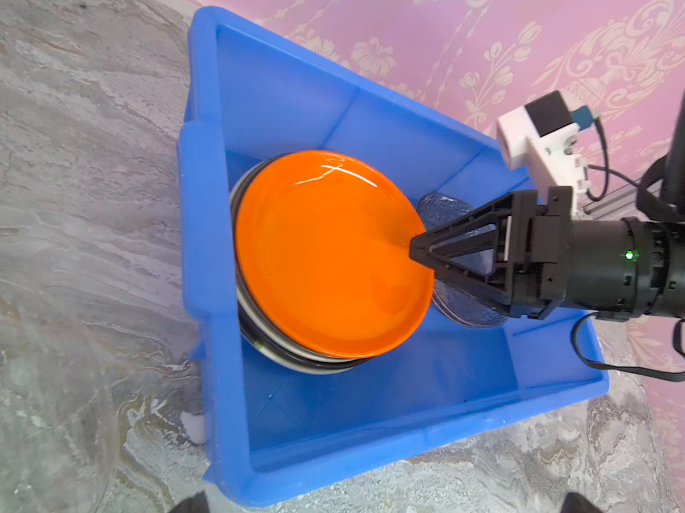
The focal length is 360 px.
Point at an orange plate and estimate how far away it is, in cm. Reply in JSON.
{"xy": [328, 225], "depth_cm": 27.2}
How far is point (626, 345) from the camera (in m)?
0.665
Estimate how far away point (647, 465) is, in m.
0.572
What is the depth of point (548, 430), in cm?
44.1
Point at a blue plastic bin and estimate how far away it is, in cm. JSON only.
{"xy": [299, 430], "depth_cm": 25.4}
